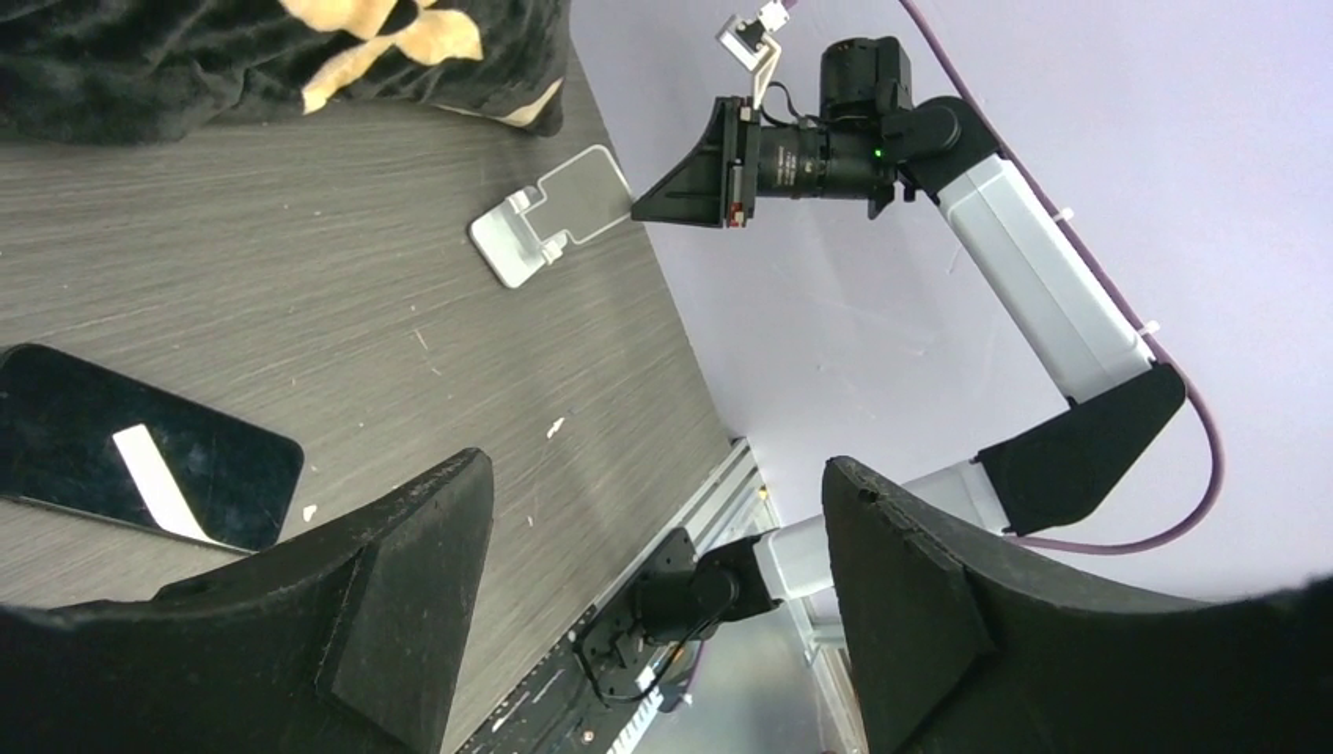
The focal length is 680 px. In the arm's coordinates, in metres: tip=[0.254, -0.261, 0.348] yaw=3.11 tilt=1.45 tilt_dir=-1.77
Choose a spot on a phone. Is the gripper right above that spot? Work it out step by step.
Phone: pixel (123, 454)
Where the gripper would land: (102, 613)
Gap right in the picture ≈ -0.019 m, ignoring height (the point only appears right of the landing spot because of the viewpoint)
Gap up in the picture ≈ 0.073 m
Picture right, in the arm's axes = (cos(yaw), sin(yaw)) = (cos(3.11), sin(3.11)) = (-1.000, 0.032)
Picture up, in the arm's axes = (-sin(yaw), cos(yaw)) = (-0.032, -1.000)
Move = gap right × picture right + gap up × picture up = -0.019 × (-1.000, 0.032) + 0.073 × (-0.032, -1.000) = (0.017, -0.074) m
Goal = tip + move = (0.254, -0.261) + (0.017, -0.074) = (0.271, -0.335) m
Length of the move = √(0.017² + (-0.074)²) = 0.076 m
Lined up (within 0.02 m)? 0.076 ≥ 0.02, so no
